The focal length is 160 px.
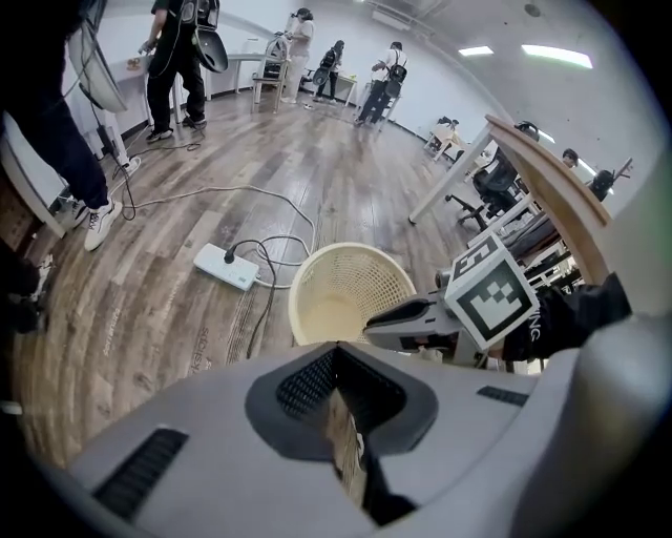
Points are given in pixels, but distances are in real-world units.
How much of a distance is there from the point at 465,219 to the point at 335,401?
1.898m

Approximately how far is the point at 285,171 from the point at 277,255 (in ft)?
1.941

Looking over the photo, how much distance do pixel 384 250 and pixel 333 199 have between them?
1.300 feet

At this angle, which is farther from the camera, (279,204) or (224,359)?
(279,204)

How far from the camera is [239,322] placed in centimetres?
42.5

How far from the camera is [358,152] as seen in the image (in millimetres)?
1348

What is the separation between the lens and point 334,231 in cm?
71.6

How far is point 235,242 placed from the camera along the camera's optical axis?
53.7 cm

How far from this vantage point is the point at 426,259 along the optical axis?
2.764ft

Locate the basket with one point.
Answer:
(347,294)

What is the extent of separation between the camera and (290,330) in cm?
46.4

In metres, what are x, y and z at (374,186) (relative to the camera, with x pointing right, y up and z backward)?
(0.283, 0.585, -1.058)

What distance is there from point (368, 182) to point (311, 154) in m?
0.476

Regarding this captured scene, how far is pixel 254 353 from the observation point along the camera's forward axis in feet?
1.310

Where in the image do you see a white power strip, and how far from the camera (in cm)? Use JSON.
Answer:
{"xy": [227, 267], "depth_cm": 46.0}

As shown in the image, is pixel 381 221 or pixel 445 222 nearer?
pixel 381 221

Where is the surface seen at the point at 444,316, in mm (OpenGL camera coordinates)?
(113, -52, -141)

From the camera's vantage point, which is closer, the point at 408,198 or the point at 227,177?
the point at 227,177

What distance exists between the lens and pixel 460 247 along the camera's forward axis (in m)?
1.081
